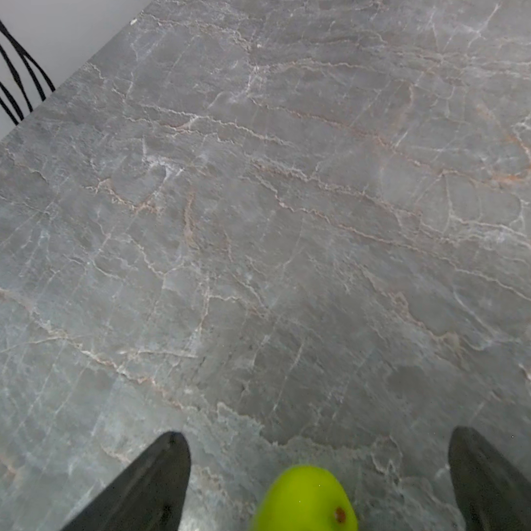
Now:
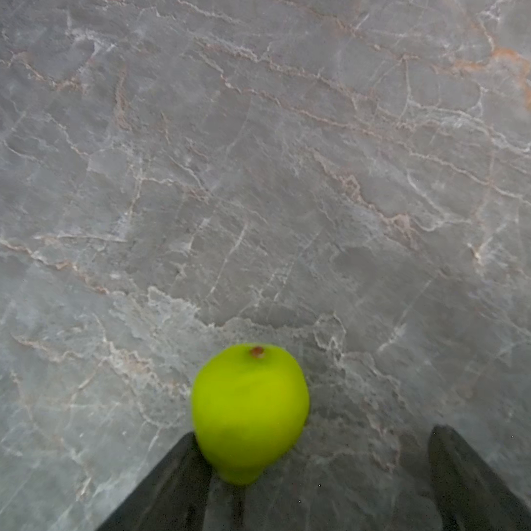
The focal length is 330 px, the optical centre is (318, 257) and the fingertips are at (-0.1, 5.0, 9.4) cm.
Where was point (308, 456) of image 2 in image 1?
out of view
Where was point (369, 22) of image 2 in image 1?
[408, 139]
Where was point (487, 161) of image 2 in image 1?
out of view
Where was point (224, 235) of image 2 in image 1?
[283, 352]
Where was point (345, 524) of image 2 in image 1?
out of view
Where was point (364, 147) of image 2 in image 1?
[410, 264]
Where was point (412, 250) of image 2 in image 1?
[463, 370]
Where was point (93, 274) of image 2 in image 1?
[169, 389]
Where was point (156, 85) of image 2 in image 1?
[219, 206]
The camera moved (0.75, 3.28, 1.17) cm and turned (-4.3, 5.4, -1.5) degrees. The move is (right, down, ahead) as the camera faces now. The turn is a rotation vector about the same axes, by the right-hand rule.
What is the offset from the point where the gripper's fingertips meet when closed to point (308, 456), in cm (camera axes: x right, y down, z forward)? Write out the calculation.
Match in image 1: out of view, so can't triangulate
Depth ≈ 9.9 cm
Right of the camera ≈ -0.3 cm
Down from the camera ≈ 5.6 cm
Offset = (right, down, depth) − fingertips = (-0.3, 5.6, 9.9) − (-0.1, 5.0, 9.4) = (-0.2, 0.6, 0.5) cm
Between the fingers? yes
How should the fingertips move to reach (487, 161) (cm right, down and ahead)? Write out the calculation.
Match in image 1: out of view, so can't triangulate
Depth ≈ 12.3 cm
Right of the camera ≈ 6.3 cm
Down from the camera ≈ -3.4 cm
Offset = (right, down, depth) − fingertips = (6.3, -3.4, 12.3) − (-0.1, 5.0, 9.4) = (6.4, -8.4, 2.9) cm
Between the fingers? no
